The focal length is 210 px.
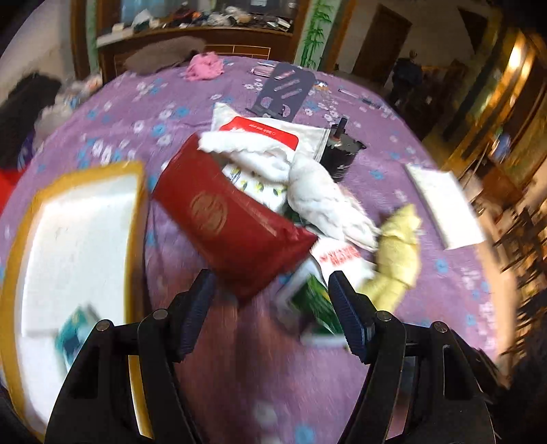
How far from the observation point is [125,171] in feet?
0.539

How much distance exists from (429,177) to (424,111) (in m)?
2.817

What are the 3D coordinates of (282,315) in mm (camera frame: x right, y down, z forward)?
(10, 75, 163)

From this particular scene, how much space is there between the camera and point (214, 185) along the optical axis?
160 millimetres

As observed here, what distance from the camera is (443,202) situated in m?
0.298

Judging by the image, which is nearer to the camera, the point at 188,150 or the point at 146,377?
the point at 146,377

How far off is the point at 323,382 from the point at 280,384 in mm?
37

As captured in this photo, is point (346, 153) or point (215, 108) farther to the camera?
point (346, 153)

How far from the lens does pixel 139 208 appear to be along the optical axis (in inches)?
6.37

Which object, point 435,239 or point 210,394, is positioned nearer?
point 210,394

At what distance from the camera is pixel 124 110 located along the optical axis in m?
0.280

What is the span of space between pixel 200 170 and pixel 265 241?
0.082m

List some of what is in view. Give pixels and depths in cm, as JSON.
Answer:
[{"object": "dark stand", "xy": [287, 92], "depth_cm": 21.0}, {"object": "green packet", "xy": [315, 301], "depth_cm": 15.3}, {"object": "yellow cloth", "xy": [400, 253], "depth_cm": 17.7}, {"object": "pink cloth", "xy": [205, 67], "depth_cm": 38.6}, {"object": "purple flowered cloth", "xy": [137, 113], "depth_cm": 27.9}, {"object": "red soft pack", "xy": [232, 222], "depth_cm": 15.2}]

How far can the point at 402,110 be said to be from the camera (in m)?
2.311

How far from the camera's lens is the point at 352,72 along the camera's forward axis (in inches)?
131.35

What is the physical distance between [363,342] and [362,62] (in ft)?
16.081

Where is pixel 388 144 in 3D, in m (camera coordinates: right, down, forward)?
(0.253, -0.170, 0.380)

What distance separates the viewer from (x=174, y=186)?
17.4cm
